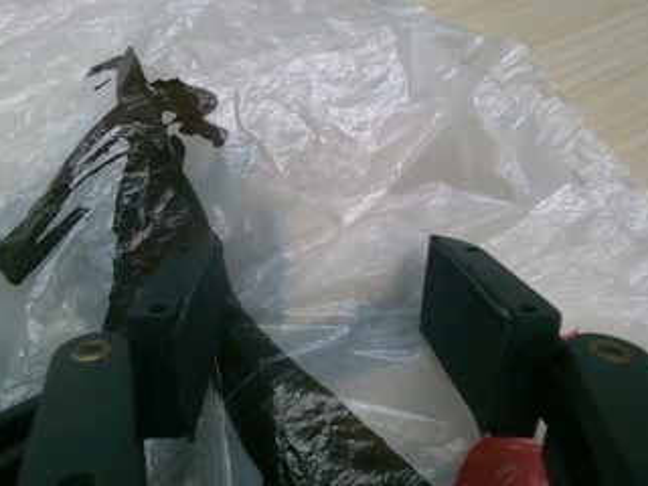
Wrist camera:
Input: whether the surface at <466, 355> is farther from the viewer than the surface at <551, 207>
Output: no
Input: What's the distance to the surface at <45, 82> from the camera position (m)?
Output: 0.142m
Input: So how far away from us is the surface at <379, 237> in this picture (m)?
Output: 0.113m
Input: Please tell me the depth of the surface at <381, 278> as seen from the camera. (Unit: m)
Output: 0.107m
